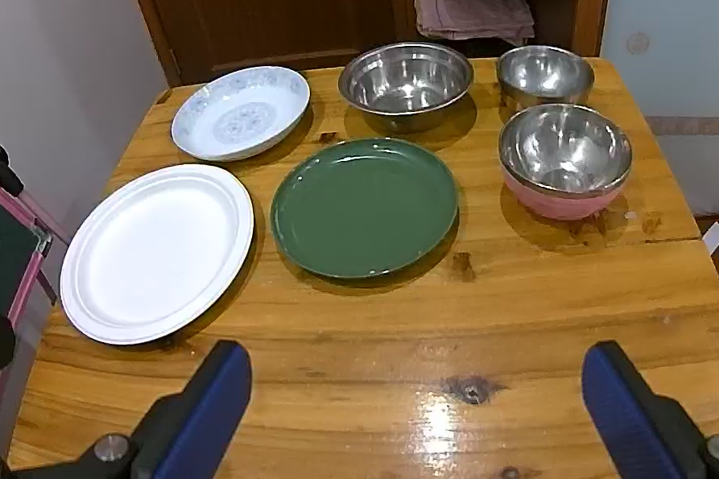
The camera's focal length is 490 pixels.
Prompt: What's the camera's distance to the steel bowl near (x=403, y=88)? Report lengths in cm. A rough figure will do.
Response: about 59 cm

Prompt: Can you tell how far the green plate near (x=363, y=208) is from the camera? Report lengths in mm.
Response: about 471 mm

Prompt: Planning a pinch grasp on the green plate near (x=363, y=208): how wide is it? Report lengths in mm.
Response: about 177 mm

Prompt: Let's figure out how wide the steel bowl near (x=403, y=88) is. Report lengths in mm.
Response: about 148 mm

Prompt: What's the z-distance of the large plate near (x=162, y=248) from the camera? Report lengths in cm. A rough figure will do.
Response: about 46 cm

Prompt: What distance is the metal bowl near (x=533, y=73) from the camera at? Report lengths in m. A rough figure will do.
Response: about 0.55 m

